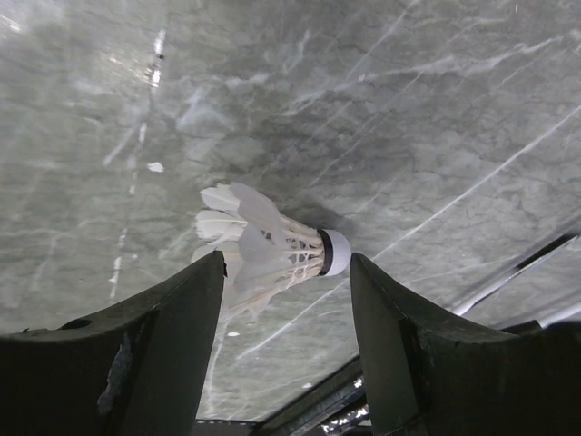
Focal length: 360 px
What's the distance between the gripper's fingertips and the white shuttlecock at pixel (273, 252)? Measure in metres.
0.01 m
